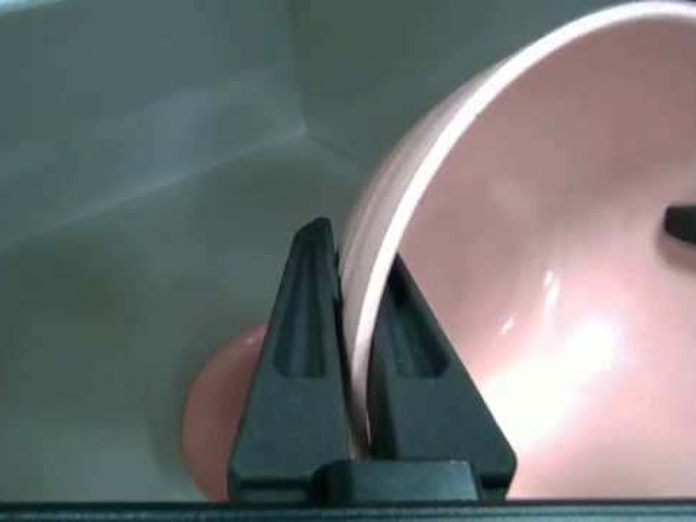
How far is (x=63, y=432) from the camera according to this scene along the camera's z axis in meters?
0.321

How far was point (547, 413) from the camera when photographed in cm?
17.2

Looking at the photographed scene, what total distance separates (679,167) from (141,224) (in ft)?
1.511

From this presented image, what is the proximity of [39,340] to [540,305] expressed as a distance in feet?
1.265

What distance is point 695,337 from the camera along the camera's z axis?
0.168 meters

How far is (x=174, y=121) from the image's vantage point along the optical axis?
512 mm

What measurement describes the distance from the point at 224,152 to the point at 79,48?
199 millimetres

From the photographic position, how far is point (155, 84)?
1.553 ft

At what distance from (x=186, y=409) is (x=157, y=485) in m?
0.052

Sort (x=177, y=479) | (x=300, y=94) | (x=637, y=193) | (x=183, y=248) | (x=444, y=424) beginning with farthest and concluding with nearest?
1. (x=300, y=94)
2. (x=183, y=248)
3. (x=177, y=479)
4. (x=637, y=193)
5. (x=444, y=424)

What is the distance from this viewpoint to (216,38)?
0.491 m

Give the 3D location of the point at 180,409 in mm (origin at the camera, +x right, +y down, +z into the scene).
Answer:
(-124, 110, 340)

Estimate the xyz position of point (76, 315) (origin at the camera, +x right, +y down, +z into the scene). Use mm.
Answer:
(-238, 48, 395)

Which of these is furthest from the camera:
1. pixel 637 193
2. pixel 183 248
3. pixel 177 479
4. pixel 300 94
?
pixel 300 94

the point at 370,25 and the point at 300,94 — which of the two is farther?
the point at 300,94

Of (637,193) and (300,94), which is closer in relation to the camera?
(637,193)

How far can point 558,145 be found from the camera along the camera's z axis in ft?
0.499

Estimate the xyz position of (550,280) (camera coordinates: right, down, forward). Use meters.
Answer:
(0.072, 0.007, 0.177)

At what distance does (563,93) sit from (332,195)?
0.398 m

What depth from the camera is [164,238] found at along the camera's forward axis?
1.558ft

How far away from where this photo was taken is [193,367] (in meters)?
0.363

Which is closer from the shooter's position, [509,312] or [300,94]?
[509,312]

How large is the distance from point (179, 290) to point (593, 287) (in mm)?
347
